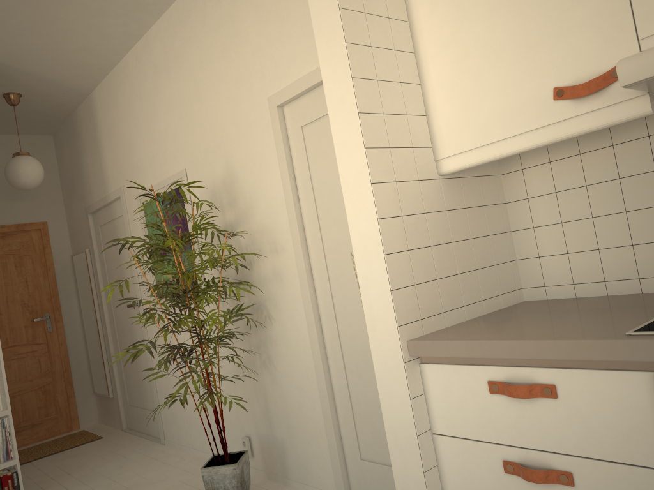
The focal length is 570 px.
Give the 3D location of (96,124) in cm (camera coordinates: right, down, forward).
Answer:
(-192, -97, 472)

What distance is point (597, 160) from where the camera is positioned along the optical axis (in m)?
1.65

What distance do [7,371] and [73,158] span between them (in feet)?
6.66

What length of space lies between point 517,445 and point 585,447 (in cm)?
16

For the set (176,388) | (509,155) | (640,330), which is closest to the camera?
(640,330)

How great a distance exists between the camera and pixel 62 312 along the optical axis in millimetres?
5498

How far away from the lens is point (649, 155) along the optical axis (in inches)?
60.6

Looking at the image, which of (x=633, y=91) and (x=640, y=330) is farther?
(x=633, y=91)

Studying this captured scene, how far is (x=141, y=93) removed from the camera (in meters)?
3.97

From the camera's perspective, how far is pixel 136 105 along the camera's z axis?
405 cm

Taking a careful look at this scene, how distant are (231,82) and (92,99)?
7.22 feet

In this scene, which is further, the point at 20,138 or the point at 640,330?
the point at 20,138

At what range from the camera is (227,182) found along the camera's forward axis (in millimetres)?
3234

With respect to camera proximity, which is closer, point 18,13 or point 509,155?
point 509,155

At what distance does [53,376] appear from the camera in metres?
5.39

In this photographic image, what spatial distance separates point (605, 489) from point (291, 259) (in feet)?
6.19

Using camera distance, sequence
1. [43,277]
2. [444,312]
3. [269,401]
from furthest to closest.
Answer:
[43,277]
[269,401]
[444,312]

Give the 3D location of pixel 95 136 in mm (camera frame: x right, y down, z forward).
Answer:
(-1945, -880, 4758)

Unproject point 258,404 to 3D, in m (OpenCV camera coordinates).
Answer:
(-0.39, 0.94, 3.25)

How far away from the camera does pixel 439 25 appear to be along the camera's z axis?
1.61m

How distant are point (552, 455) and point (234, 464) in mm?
1933

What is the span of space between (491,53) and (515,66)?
83 millimetres

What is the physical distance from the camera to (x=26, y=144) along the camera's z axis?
551 cm
